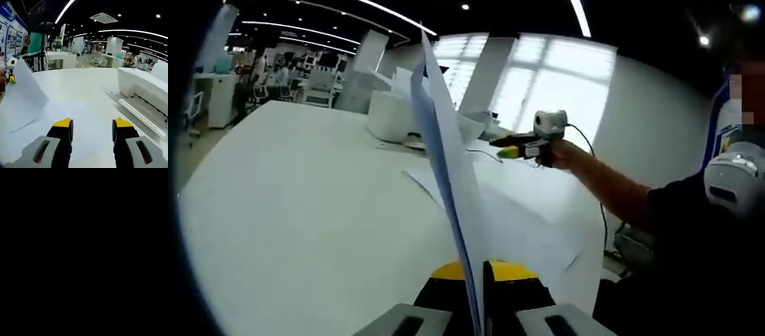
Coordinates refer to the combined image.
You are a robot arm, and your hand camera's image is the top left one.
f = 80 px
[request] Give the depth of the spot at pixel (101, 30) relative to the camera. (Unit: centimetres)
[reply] 420.8 centimetres
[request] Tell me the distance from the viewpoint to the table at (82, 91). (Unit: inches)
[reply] 15.4 inches
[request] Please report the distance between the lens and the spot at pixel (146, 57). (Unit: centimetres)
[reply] 386.8 centimetres
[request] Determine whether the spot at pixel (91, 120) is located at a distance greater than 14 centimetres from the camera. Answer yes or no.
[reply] yes
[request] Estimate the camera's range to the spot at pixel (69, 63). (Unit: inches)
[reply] 81.6 inches
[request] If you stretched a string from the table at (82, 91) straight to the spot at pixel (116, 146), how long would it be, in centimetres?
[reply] 34.0 centimetres
